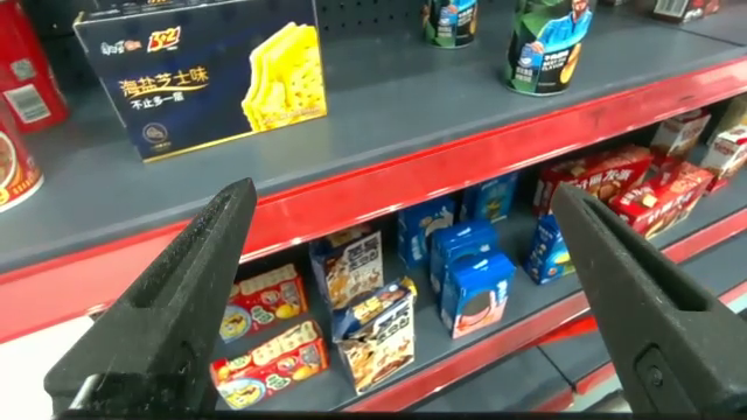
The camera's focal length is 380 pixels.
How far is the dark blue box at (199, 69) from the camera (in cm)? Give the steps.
Physical size ≈ 15.6 cm
Edge pixels: (104, 89), (321, 45)
Size in pixels = √((321 − 104)² + (89 − 45)²) = 221 px
Depth = focal length × physical size / size in pixels = 380 × 15.6 / 221 = 26.8 cm
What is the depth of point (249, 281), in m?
0.605
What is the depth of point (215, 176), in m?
0.267
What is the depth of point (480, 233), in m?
0.622
